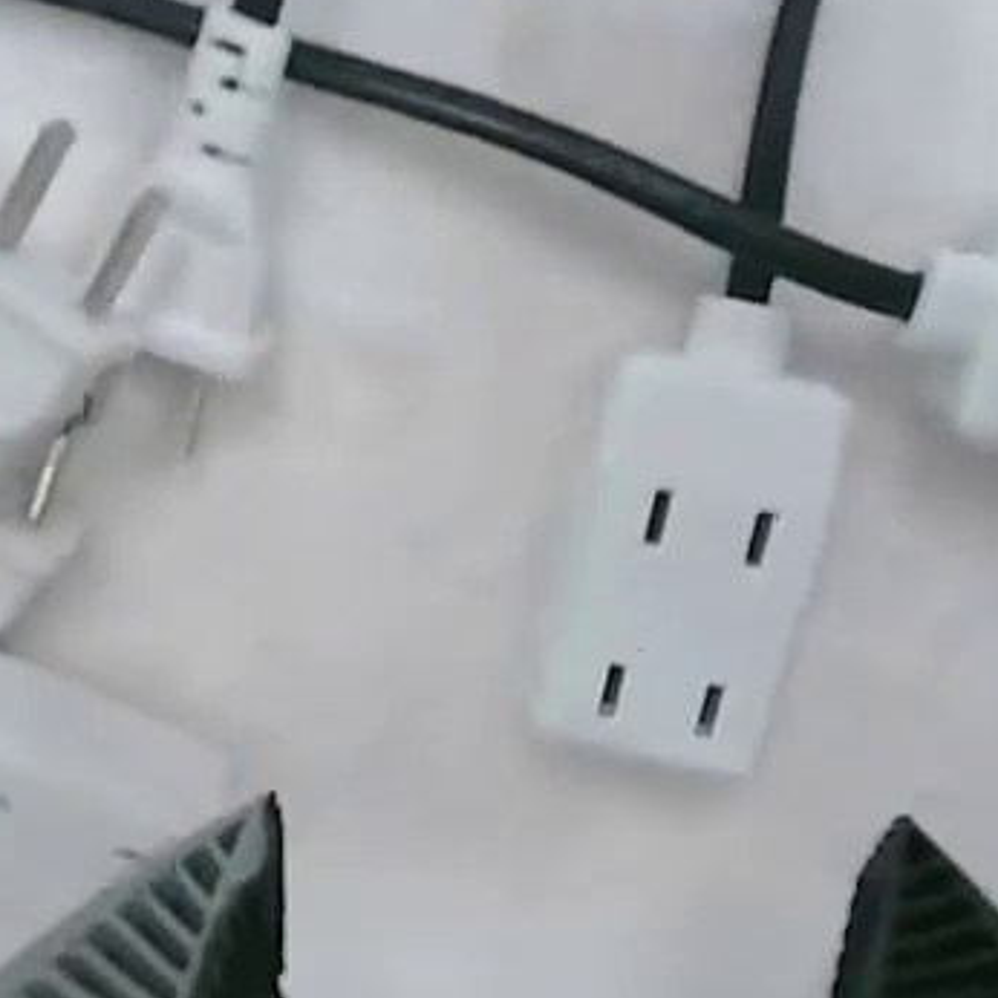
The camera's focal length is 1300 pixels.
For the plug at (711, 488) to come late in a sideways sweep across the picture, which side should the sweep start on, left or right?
Left.

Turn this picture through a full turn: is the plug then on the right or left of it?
Right.

